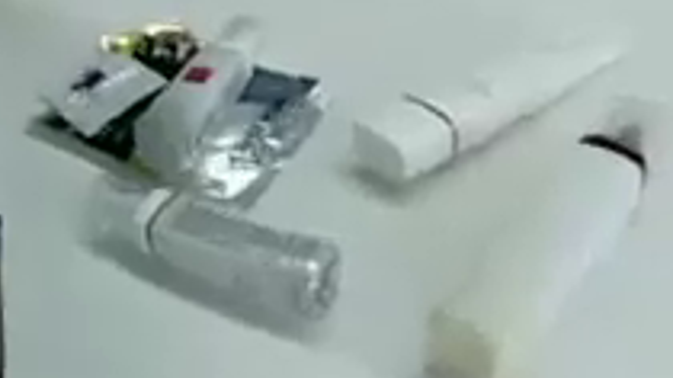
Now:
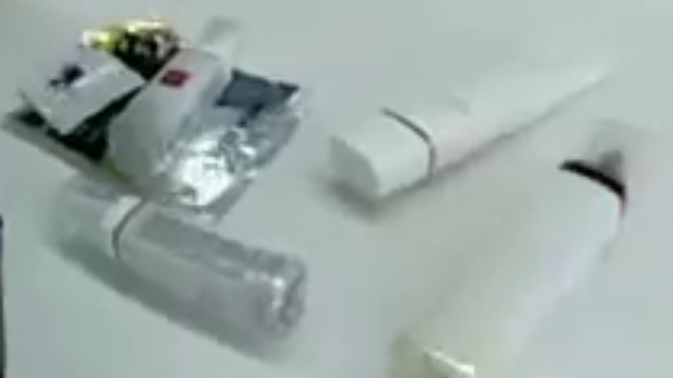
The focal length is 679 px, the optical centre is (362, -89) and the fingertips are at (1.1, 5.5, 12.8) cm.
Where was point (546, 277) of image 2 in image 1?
[570, 249]
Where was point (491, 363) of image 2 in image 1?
[525, 334]
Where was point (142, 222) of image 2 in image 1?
[175, 214]
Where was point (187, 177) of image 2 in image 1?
[213, 171]
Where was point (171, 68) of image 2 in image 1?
[194, 66]
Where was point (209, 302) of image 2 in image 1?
[244, 288]
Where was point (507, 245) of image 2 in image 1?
[532, 220]
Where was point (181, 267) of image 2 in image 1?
[214, 255]
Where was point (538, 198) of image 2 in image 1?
[559, 174]
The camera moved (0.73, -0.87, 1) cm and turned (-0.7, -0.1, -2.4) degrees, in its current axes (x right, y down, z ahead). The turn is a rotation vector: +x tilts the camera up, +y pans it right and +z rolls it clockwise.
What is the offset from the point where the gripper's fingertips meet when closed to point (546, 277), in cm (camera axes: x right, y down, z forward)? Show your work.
Match in image 1: (570, 249)
Lens distortion: too large to triangulate
Depth ≈ 23.2 cm
Right of the camera ≈ 7.2 cm
Down from the camera ≈ 14.4 cm
From the fingertips = (right, down, depth) - fingertips = (7.2, 14.4, 23.2) - (1.1, 5.5, 12.8) = (6.1, 8.9, 10.4) cm
Between the fingers? no
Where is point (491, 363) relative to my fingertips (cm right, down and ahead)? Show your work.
Match in image 1: (525, 334)
Lens distortion: too large to triangulate
Depth ≈ 19.5 cm
Right of the camera ≈ 4.5 cm
Down from the camera ≈ 15.8 cm
From the fingertips = (right, down, depth) - fingertips = (4.5, 15.8, 19.5) - (1.1, 5.5, 12.8) = (3.4, 10.3, 6.7) cm
Between the fingers? no
